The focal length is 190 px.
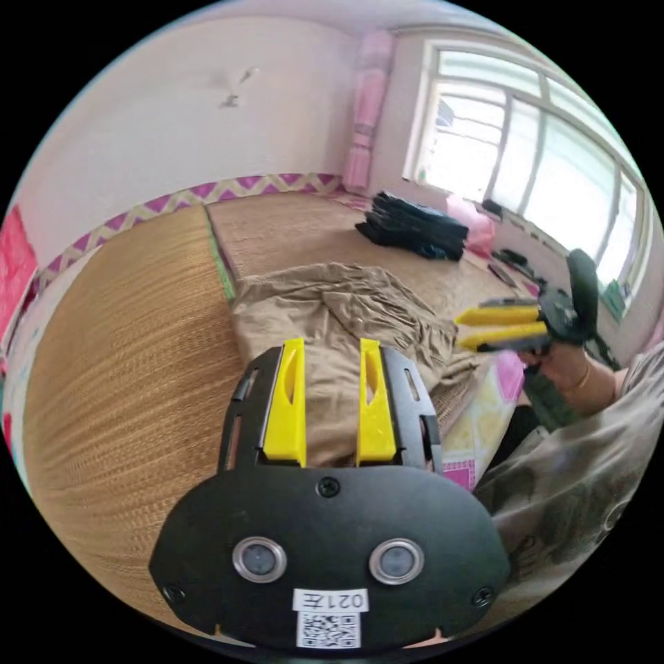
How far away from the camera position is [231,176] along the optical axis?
157.7 centimetres

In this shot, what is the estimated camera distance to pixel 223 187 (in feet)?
5.300
